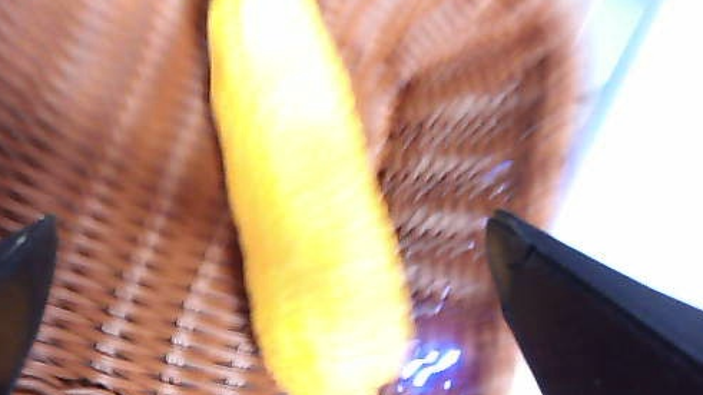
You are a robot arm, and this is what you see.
how far left right up down to get on the yellow vegetable
A rough figure will do. Reply in plain English.
13 millimeters to the right and 75 millimeters down in the gripper's frame.

What is the remaining forward travel for the fingers to reach the yellow vegetable? A rough figure will do. Tell me briefly.
Still 55 millimeters.

